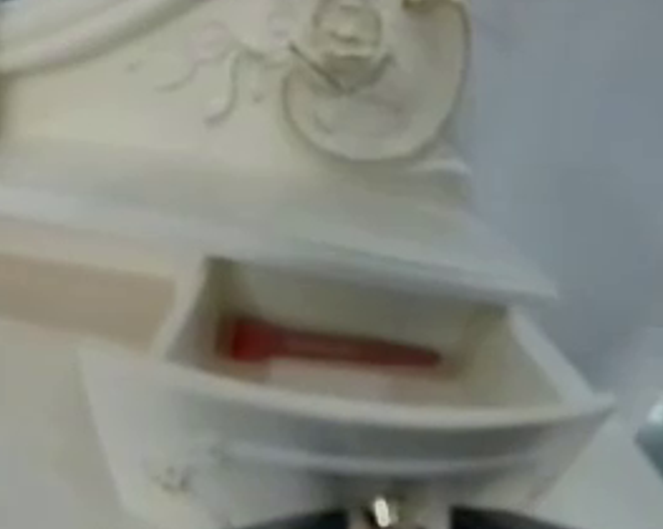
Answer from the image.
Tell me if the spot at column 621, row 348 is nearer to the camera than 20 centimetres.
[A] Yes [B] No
B
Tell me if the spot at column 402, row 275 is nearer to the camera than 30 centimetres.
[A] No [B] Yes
B
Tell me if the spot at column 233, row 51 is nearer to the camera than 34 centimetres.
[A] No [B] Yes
B
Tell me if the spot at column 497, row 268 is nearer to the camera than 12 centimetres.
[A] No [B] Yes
A
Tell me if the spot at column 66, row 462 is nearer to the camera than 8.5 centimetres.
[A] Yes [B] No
B
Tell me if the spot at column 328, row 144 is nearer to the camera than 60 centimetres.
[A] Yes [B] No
A
